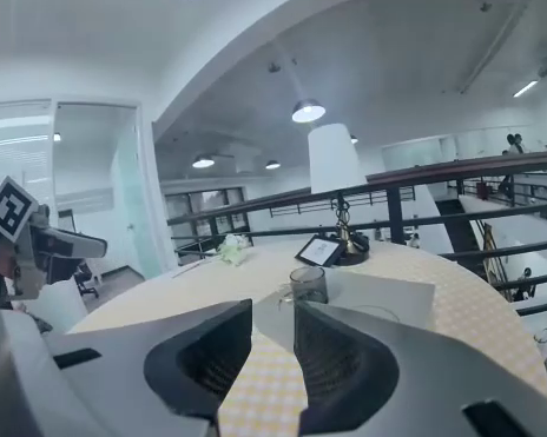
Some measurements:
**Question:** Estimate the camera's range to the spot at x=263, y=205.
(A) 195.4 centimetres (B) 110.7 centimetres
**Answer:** (B) 110.7 centimetres

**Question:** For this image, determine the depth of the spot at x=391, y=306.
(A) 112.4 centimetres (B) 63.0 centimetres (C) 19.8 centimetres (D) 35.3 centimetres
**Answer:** (C) 19.8 centimetres

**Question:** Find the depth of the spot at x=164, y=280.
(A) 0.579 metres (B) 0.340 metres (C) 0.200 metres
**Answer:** (A) 0.579 metres

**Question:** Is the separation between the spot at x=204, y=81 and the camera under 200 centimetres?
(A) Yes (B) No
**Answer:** (A) Yes

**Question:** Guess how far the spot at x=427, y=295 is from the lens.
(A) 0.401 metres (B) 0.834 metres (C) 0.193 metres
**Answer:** (C) 0.193 metres

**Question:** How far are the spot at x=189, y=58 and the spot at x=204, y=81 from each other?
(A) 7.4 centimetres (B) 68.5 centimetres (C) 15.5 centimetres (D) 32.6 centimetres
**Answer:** (D) 32.6 centimetres

